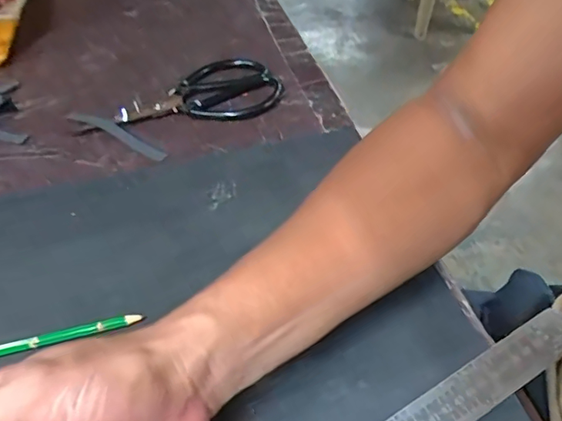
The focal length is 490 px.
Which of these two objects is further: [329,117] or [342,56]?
[342,56]

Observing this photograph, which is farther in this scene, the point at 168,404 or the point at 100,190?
the point at 100,190

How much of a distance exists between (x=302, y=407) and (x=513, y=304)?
0.247 m

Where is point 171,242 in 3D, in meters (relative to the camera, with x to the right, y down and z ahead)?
(-0.088, 0.025, 0.391)

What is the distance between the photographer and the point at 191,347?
0.755 ft

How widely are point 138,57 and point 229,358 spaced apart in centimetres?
49.8

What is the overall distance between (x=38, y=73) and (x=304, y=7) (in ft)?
7.027

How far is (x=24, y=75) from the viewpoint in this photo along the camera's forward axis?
23.57 inches

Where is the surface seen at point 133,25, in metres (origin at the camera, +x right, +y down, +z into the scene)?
(-0.185, -0.232, 0.618)

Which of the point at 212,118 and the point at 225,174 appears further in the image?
the point at 212,118

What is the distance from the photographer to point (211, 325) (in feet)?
0.783

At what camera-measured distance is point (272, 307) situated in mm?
258

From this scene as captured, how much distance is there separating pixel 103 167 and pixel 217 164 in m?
0.113

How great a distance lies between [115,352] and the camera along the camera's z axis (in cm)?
21.7

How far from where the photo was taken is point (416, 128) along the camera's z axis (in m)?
0.324

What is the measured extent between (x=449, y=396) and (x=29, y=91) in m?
0.544

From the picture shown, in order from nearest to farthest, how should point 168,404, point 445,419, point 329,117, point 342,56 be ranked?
point 168,404, point 445,419, point 329,117, point 342,56

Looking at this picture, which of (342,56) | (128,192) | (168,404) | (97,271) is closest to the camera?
(168,404)

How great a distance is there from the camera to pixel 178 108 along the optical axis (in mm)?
519

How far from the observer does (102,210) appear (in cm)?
42.2

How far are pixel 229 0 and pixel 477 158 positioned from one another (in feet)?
1.709

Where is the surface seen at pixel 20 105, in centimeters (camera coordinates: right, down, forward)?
(-29.9, -12.1, 56.1)

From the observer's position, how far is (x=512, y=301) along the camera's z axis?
443 millimetres
